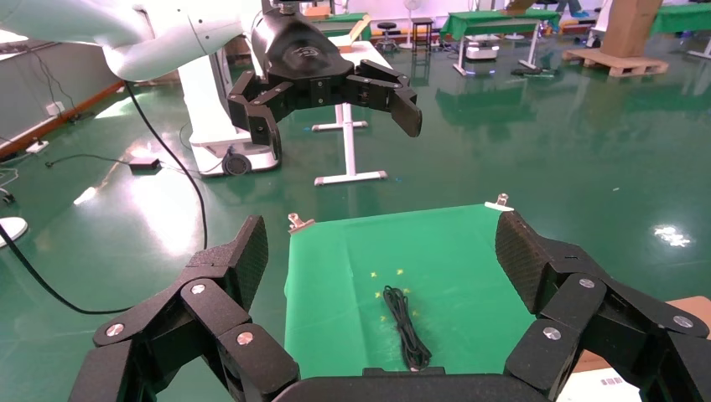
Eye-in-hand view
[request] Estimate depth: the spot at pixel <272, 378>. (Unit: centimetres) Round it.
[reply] Approximately 7 centimetres.
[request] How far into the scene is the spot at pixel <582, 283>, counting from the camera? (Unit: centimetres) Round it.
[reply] Approximately 10 centimetres.
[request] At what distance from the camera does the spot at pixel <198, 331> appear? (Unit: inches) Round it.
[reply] Approximately 4 inches.
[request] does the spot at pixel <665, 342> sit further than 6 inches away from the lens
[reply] No.
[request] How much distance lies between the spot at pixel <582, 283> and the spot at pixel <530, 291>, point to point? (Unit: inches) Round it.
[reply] Approximately 1 inch.
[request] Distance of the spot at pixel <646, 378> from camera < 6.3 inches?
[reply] Yes.
